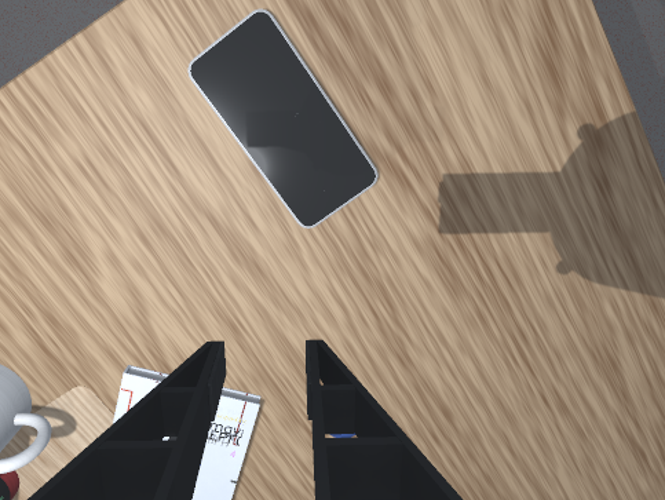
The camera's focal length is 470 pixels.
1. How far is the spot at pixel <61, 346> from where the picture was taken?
About 38.2cm.
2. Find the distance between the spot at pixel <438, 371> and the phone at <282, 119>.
About 25.3cm.
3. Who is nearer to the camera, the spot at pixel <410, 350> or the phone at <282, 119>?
The phone at <282, 119>.
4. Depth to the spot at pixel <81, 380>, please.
About 39.2cm.
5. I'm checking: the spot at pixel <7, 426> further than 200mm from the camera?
Yes.
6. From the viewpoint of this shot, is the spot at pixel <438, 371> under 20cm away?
No.
